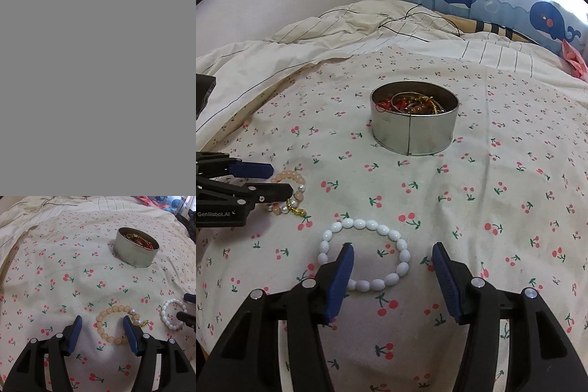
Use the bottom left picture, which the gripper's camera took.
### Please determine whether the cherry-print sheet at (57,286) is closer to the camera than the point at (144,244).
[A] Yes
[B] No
[A]

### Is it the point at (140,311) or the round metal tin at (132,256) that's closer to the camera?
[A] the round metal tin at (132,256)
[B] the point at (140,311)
[B]

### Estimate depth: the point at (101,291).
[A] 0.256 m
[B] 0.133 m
[B]

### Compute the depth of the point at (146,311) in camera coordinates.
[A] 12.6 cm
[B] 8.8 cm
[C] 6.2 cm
[A]

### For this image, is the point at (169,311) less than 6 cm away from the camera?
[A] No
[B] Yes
[A]

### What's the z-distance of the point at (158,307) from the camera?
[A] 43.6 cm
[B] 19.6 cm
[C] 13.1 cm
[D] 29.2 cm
[C]

